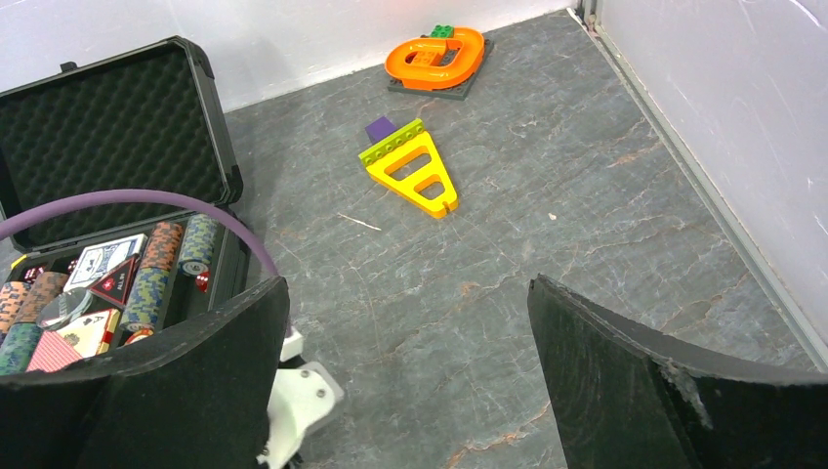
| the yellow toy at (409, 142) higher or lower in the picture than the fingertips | higher |
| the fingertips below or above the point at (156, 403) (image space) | above |
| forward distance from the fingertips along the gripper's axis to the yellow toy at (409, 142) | 37 cm |
